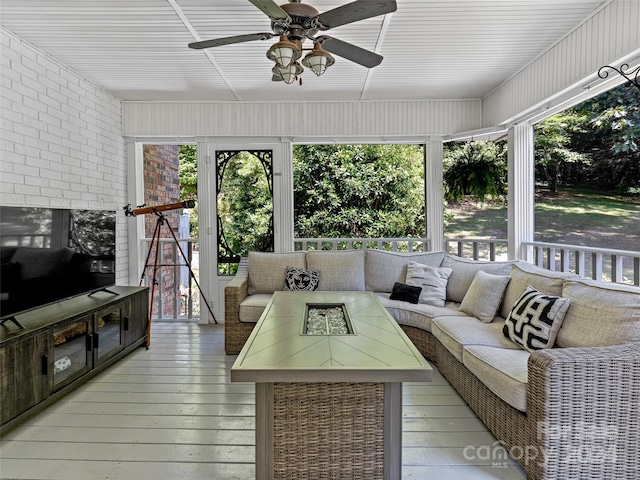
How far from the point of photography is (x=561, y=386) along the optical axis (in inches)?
64.8

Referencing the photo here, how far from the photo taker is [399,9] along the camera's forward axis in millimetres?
2521

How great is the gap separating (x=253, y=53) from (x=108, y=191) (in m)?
2.32

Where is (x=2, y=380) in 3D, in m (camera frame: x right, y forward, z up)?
(-1.77, 2.07, -0.78)

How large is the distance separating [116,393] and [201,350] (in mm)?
968

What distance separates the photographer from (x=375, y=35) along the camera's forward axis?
289 cm

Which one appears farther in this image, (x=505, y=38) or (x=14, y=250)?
(x=505, y=38)

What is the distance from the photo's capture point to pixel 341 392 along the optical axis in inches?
67.5

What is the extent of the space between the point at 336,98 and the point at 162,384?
351 cm

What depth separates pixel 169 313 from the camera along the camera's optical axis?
573 cm

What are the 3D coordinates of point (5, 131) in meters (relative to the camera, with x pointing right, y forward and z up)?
(-2.36, 2.79, 0.81)

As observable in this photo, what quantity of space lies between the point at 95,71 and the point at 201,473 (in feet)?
12.0

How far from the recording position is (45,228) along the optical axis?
8.83 ft

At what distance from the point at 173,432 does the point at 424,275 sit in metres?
2.59

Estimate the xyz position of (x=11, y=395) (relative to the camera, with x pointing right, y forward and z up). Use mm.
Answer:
(-1779, 2143, -897)

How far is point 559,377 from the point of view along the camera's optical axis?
5.39 ft

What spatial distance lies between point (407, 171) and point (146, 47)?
5085 mm

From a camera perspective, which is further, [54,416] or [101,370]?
[101,370]

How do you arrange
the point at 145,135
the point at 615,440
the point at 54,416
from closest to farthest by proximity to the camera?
the point at 615,440
the point at 54,416
the point at 145,135

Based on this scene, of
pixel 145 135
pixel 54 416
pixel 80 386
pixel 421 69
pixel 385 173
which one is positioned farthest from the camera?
pixel 385 173

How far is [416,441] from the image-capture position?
2.11 m

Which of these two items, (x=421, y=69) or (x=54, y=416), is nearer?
(x=54, y=416)

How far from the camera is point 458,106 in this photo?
4555 millimetres
